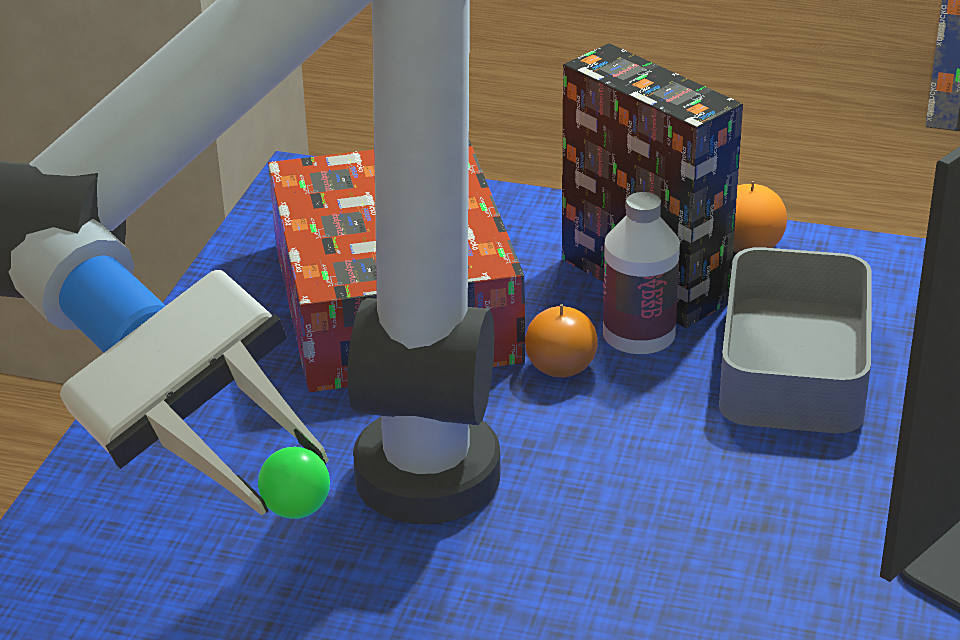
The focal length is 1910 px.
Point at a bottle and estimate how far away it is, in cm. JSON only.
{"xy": [641, 279], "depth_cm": 167.4}
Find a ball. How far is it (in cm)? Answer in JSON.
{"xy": [294, 482], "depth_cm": 112.0}
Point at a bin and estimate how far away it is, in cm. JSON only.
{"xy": [797, 335], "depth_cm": 173.4}
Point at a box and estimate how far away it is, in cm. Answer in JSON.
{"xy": [658, 154], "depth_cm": 168.0}
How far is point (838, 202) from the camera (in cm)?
368.2
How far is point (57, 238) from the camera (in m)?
1.243
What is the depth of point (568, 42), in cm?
425.3
